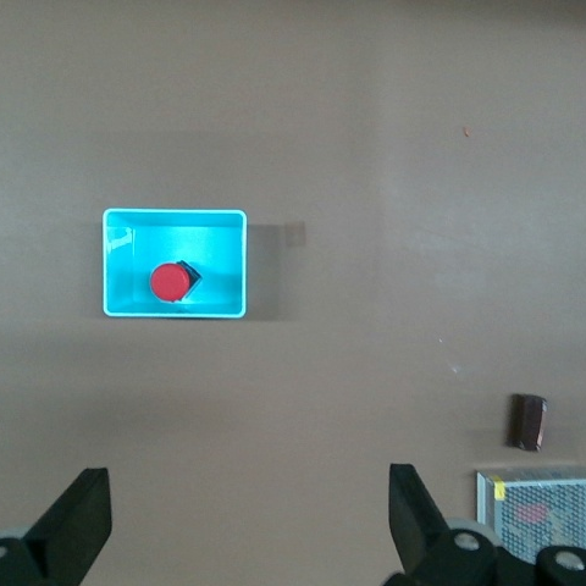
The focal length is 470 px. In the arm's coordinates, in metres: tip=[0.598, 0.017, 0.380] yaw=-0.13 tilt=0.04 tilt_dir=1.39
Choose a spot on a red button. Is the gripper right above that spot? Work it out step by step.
Red button: pixel (171, 281)
Where the gripper would land: (273, 334)
Gap right in the image ≈ -0.098 m
Gap up in the image ≈ 0.065 m
Image right, in the arm's axes = (cos(yaw), sin(yaw)) = (cos(-0.13), sin(-0.13)) = (0.992, -0.130)
Image up, in the arm's axes = (-sin(yaw), cos(yaw)) = (0.130, 0.992)
Move = gap right × image right + gap up × image up = -0.098 × (0.992, -0.130) + 0.065 × (0.130, 0.992) = (-0.089, 0.077) m
Target = tip + move = (0.598, 0.017) + (-0.089, 0.077) = (0.509, 0.094) m
Length of the move = √((-0.089)² + 0.077²) = 0.118 m
Lined up (within 0.02 m)? 0.118 ≥ 0.02, so no
